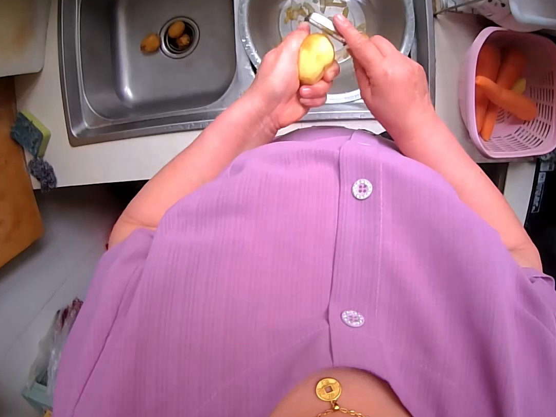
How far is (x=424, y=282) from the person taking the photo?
0.19m

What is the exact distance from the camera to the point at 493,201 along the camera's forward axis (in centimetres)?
30.0

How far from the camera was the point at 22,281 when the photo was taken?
25.52 inches

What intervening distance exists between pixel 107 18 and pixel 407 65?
0.69 meters

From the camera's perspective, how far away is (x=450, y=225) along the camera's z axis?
0.19 meters

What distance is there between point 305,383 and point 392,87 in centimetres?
26.8

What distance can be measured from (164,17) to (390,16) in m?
0.53

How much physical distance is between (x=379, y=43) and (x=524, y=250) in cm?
29.0

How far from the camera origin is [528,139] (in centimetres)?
48.7

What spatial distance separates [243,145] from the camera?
1.086 feet

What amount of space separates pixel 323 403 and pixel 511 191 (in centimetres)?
69.5

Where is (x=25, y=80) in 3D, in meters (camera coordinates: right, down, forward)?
(-0.580, -0.277, 0.497)

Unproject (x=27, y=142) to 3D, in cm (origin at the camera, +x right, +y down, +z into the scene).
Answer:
(-56.3, -13.6, 52.9)

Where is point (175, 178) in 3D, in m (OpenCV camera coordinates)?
(-0.113, -0.032, 0.335)

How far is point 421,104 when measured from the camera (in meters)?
0.29

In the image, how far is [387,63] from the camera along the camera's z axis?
27.7cm

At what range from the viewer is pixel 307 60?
297 millimetres
